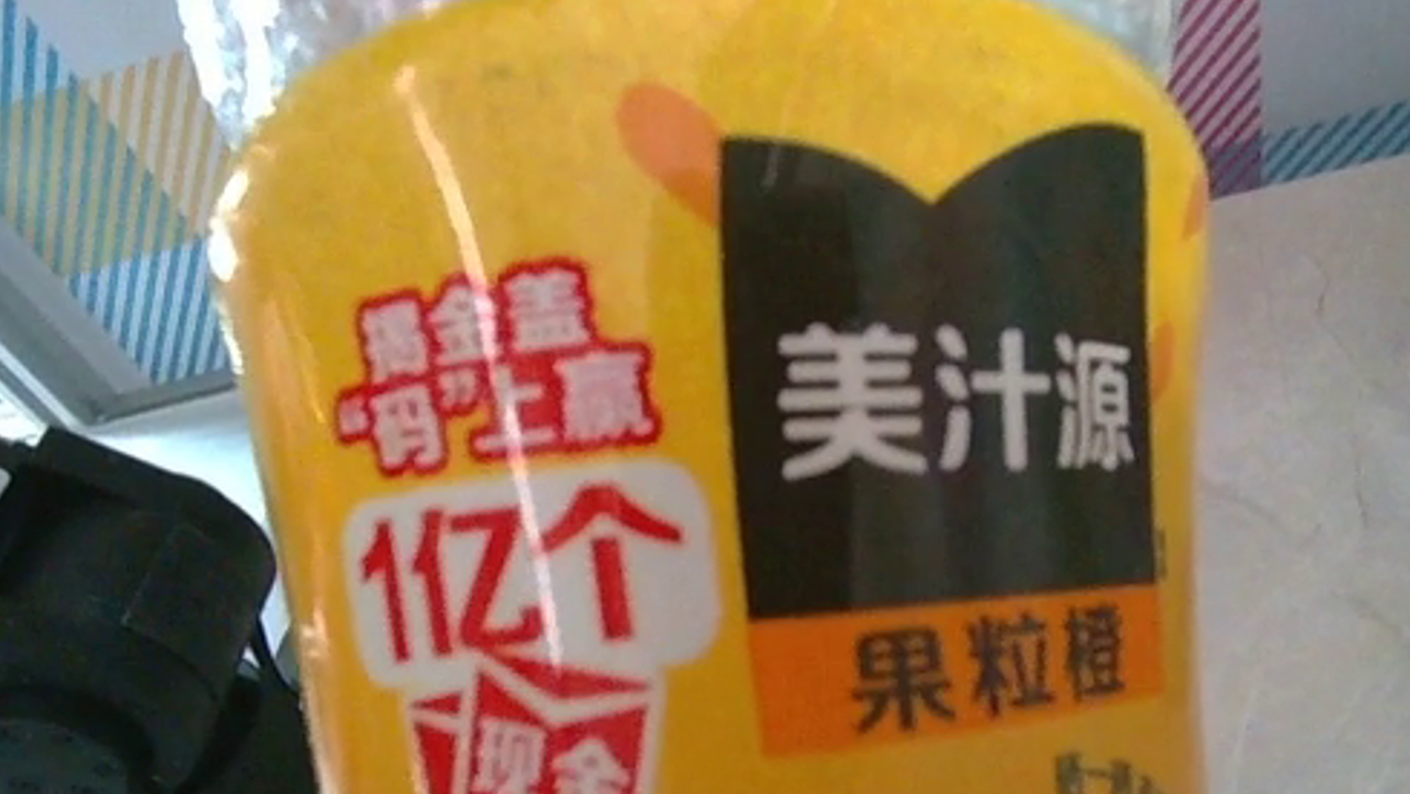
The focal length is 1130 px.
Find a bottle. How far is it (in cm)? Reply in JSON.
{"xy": [709, 231], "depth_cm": 5.8}
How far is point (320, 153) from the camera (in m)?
0.06
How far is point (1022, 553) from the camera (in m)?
0.06
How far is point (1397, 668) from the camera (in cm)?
31.4
